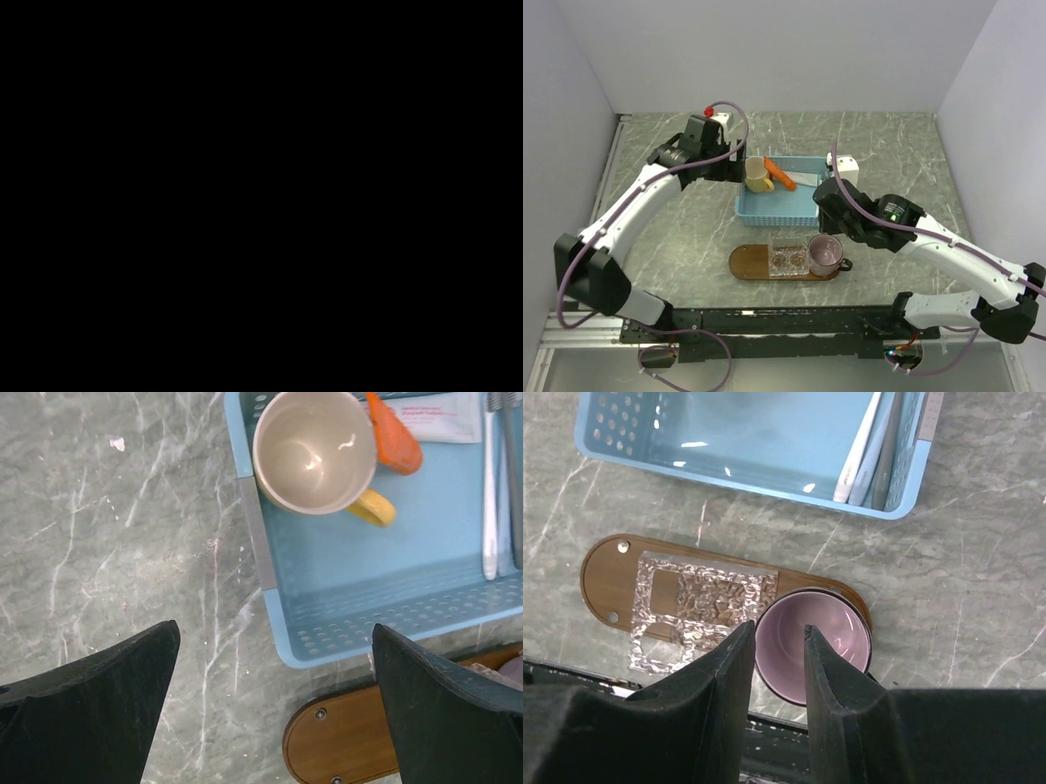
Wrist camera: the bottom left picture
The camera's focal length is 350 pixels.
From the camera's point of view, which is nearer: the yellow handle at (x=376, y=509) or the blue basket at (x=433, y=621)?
the yellow handle
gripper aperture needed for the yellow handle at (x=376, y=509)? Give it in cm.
3.0 cm
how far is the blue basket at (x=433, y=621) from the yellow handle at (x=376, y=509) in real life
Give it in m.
0.114 m
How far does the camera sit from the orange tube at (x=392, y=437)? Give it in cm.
22.3 cm
